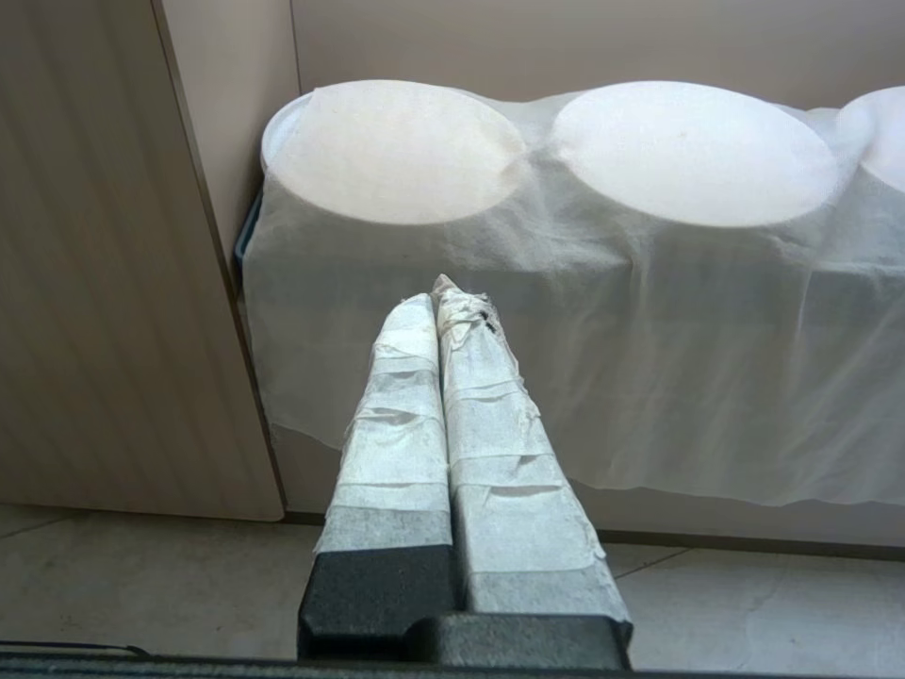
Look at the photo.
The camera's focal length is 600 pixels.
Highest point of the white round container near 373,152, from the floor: 47 centimetres
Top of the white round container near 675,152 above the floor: 47 centimetres
